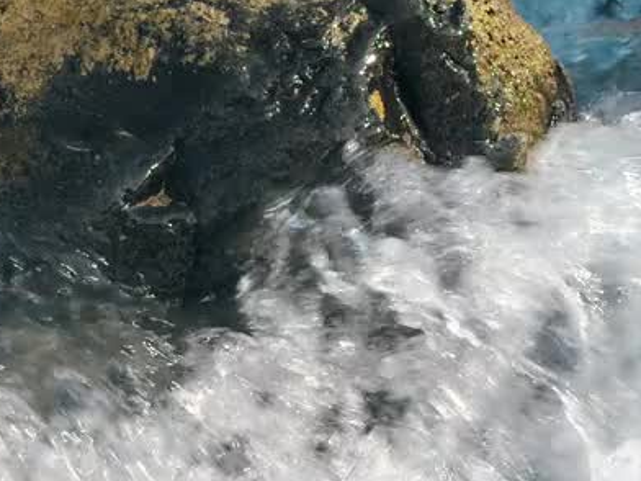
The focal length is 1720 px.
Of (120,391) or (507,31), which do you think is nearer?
(120,391)

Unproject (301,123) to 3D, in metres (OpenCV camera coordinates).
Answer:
(-0.04, -0.25, 3.76)

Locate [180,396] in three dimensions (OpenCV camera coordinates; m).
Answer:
(-0.27, 0.31, 3.51)

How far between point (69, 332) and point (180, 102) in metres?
0.53

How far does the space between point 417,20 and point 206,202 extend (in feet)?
2.16

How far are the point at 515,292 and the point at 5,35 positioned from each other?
122cm

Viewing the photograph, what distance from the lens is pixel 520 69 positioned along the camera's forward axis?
13.7 ft

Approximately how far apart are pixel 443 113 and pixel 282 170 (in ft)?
1.53

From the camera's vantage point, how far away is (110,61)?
370 centimetres

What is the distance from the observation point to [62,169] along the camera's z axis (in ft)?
12.1

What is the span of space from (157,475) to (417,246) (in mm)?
790

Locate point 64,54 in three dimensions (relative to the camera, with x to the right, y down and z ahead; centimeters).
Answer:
(-54, -39, 372)

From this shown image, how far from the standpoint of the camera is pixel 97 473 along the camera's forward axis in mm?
3370

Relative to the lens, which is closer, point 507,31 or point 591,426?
point 591,426

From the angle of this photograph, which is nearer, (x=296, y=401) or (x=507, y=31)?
(x=296, y=401)

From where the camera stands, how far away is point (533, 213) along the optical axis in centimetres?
396

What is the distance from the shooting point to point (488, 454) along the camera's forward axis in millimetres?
3476

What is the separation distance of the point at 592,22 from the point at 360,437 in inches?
121

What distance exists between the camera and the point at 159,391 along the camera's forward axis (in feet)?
11.5

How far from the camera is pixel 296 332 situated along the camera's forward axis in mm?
3652

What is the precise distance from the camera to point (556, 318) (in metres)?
3.73
